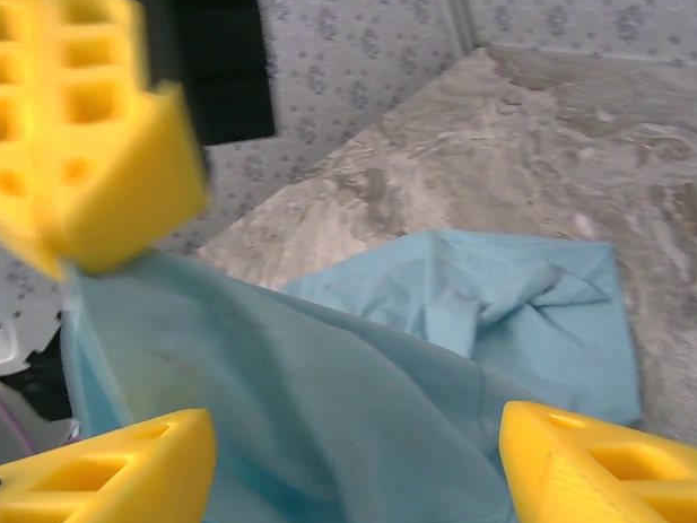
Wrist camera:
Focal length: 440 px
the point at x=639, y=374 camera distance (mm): 306
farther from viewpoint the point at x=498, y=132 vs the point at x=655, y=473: point at x=498, y=132
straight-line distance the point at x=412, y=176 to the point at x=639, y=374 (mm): 365
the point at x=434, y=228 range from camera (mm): 505
